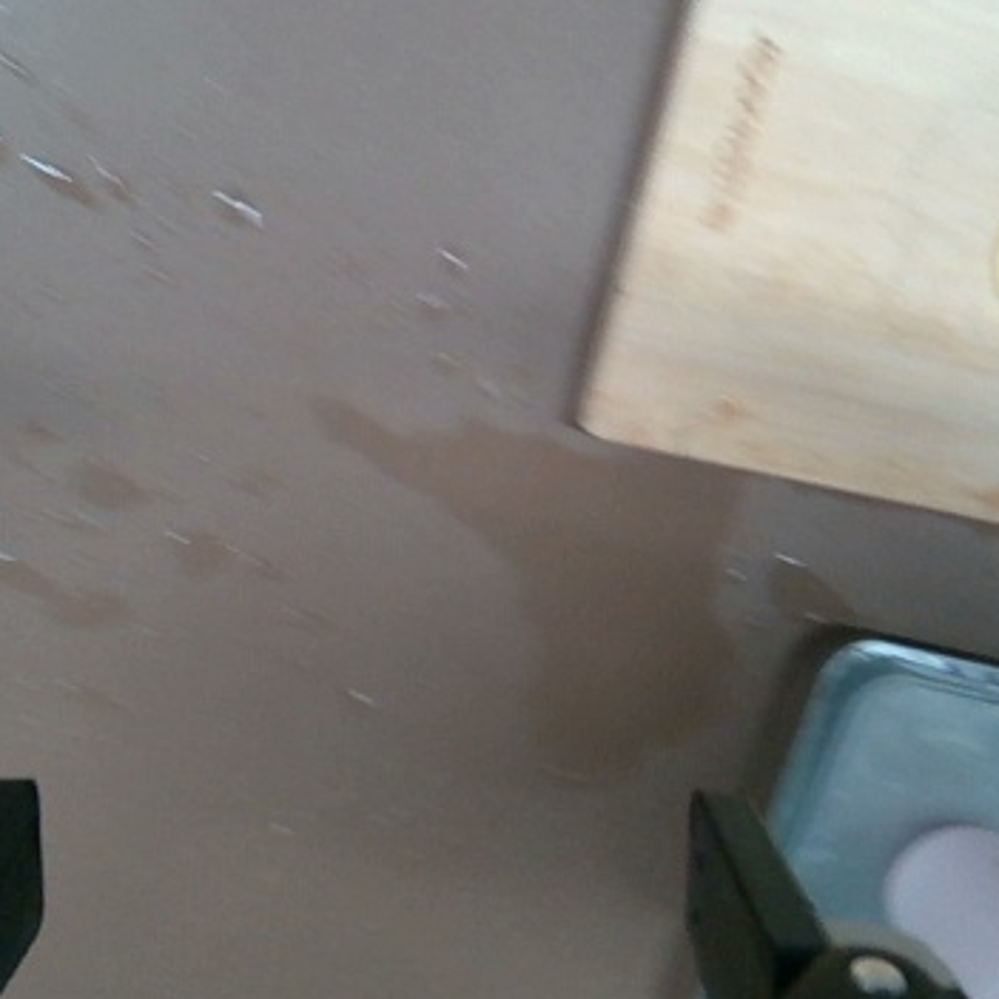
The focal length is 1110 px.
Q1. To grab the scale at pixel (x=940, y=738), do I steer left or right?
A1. right

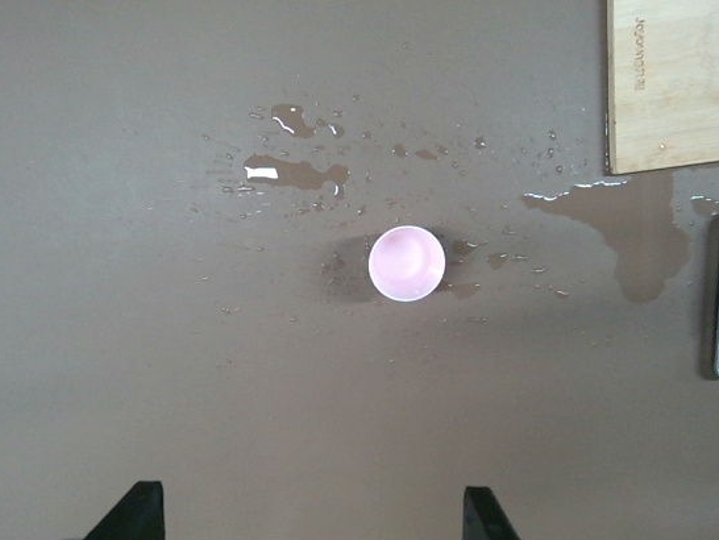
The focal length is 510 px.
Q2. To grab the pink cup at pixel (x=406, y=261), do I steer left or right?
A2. right

